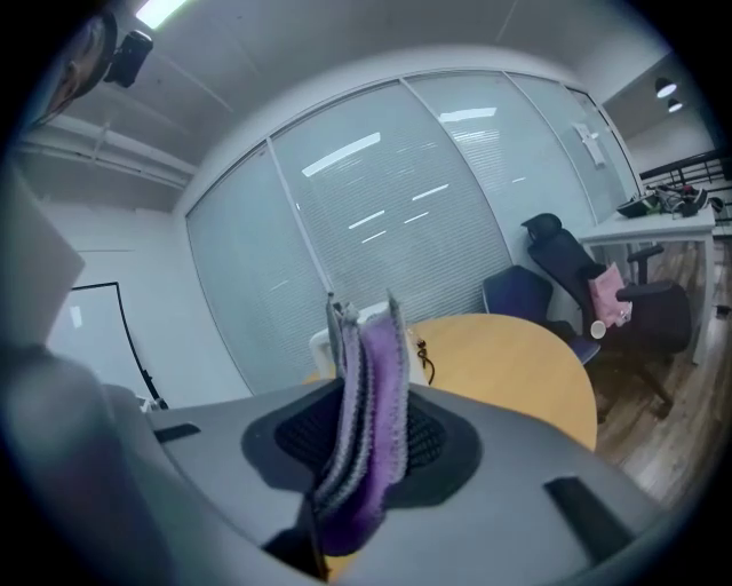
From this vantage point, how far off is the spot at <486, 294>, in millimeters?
Maybe 826mm.
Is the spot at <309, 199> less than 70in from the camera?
yes
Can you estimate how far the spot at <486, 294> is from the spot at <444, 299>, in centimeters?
I get 23.5cm.
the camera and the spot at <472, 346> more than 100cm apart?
no
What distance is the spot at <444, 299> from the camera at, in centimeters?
94.0cm, roughly.
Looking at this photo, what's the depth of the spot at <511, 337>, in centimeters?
I'd estimate 41.9cm.
